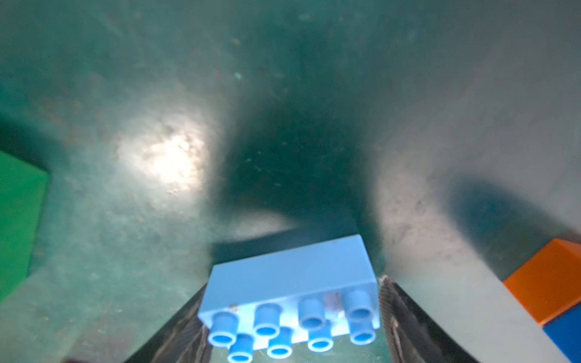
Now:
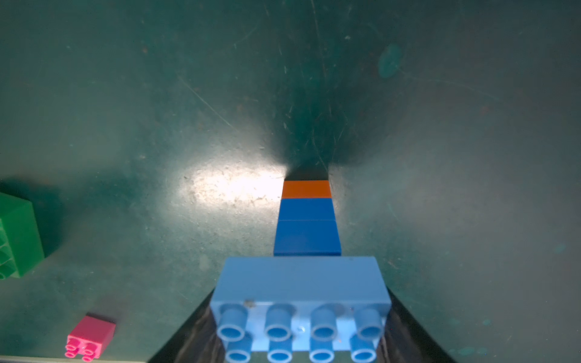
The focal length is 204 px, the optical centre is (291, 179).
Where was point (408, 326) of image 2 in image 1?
on the gripper
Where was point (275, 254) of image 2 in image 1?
moved
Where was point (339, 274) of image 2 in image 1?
moved
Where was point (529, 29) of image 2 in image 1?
out of view
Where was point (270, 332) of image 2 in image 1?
moved
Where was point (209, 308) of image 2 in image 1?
on the gripper
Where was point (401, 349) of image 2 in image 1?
on the gripper
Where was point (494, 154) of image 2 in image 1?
out of view
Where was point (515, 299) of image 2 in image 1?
out of view
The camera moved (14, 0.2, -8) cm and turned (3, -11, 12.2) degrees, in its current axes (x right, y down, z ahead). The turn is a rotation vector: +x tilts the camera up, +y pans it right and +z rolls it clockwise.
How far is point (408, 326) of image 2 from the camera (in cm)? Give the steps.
In image 1: it moves with the camera, so can't triangulate
Depth by eye ~ 6.7 cm
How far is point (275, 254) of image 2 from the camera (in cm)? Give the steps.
In image 1: it moved, so can't triangulate
Depth by eye ~ 9.3 cm
